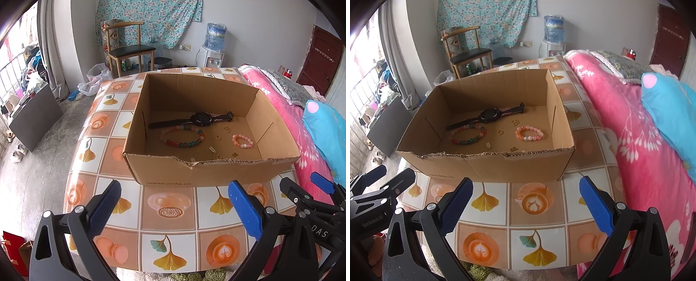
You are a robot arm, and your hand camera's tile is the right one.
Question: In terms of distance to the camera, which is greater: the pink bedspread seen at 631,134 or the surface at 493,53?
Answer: The surface at 493,53.

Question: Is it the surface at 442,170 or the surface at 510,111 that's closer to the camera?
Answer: The surface at 442,170.

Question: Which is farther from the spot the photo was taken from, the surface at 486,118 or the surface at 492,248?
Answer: The surface at 486,118.

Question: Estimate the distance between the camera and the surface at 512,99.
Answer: 13.1 inches.

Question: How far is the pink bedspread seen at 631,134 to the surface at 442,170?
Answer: 16.6 inches.

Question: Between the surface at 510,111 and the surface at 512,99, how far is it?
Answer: 1.2 inches.

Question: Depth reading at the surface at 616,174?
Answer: 8.7 inches.

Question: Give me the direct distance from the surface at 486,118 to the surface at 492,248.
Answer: 11.2 inches.

